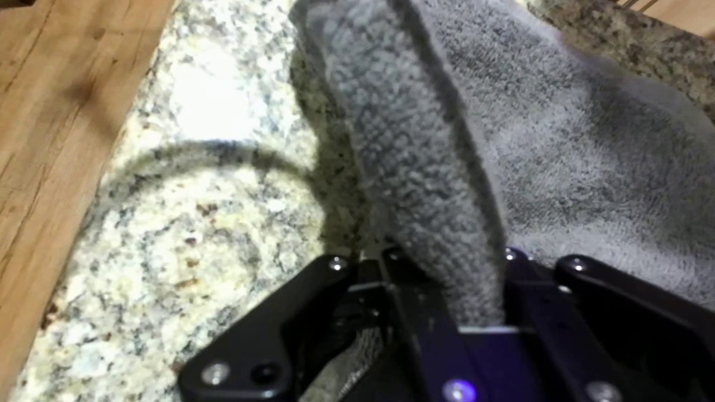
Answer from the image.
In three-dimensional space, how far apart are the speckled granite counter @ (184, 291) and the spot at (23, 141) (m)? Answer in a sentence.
It's about 1.054 meters.
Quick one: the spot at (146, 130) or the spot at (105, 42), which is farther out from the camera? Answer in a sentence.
That's the spot at (105, 42).
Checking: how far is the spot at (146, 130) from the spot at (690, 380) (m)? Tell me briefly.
Around 0.190 meters.
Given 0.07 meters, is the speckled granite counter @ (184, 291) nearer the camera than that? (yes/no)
no
